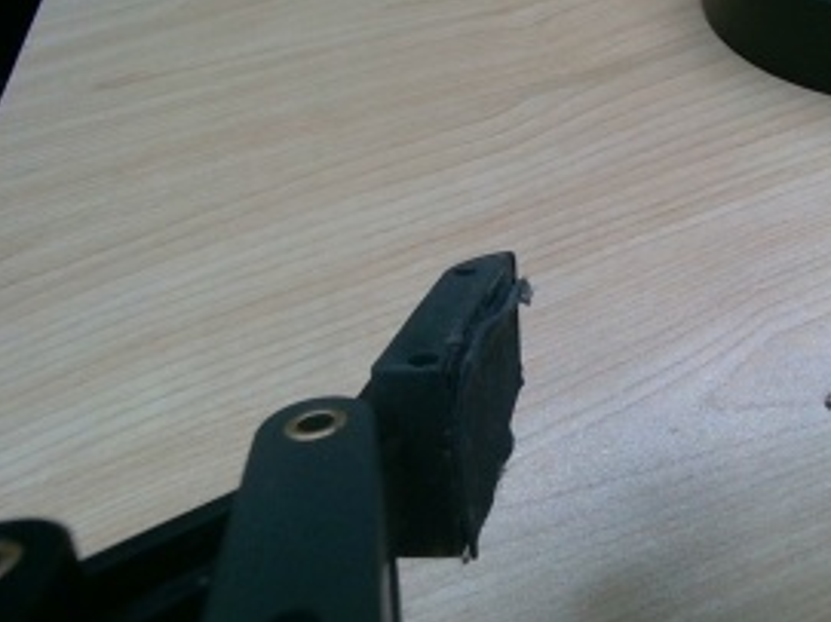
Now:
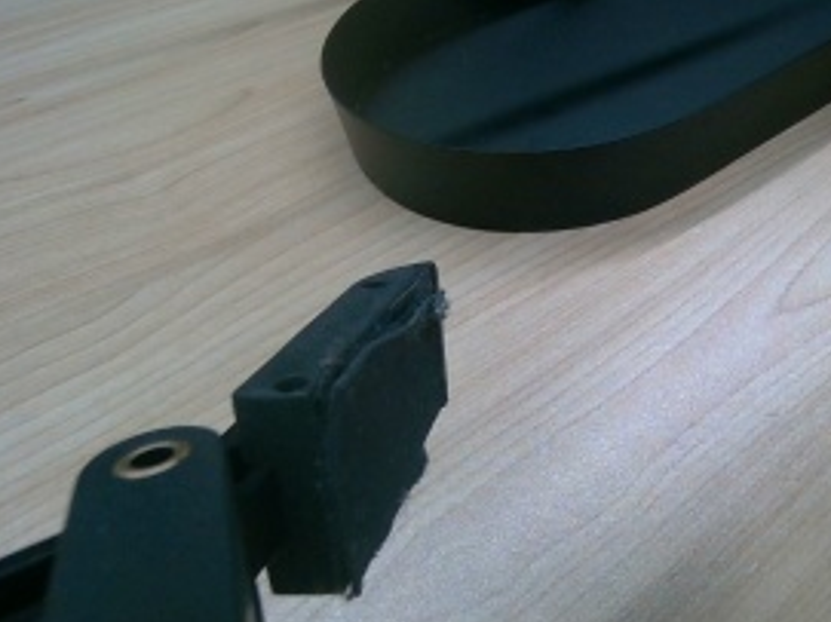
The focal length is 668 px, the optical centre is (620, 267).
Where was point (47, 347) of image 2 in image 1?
[456, 132]
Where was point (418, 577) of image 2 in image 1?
[778, 368]
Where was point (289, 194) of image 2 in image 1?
[646, 41]
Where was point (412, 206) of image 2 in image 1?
[762, 65]
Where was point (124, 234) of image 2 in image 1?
[507, 55]
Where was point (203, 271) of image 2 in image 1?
[575, 93]
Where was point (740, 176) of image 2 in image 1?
out of view
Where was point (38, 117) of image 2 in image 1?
out of view
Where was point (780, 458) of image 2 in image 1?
out of view
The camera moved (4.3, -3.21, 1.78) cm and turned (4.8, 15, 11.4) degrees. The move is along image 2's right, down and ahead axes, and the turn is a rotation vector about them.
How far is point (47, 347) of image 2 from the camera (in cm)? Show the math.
Same point in image 1: (456, 132)
Lens distortion: small
With the camera's turn undone = (456, 132) rotated by (-4.8, -15, -11.4) degrees = (236, 235)
Shift in x = 236 − 47 = 189 px
Pixels from centre = 236 − 620 = -384 px
Depth = (focal length × move right − pixels from centre × move ahead) ÷ shift = (668 × 4.3 − (-384) × 1.78) ÷ 189 = (2872.4 − (-683.52)) ÷ 189 = 3555.92 ÷ 189 = 18.8 cm
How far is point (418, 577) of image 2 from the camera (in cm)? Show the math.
Same point in image 1: (778, 368)
Lens distortion: small
With the camera's turn undone = (778, 368) rotated by (-4.8, -15, -11.4) degrees = (624, 406)
Shift in x = 624 − 418 = 206 px
Pixels from centre = 624 − 620 = 4 px
Depth = (focal length × move right − pixels from centre × move ahead) ÷ shift = (668 × 4.3 − 4 × 1.78) ÷ 206 = (2872.4 − 7.12) ÷ 206 = 2865.28 ÷ 206 = 13.9 cm
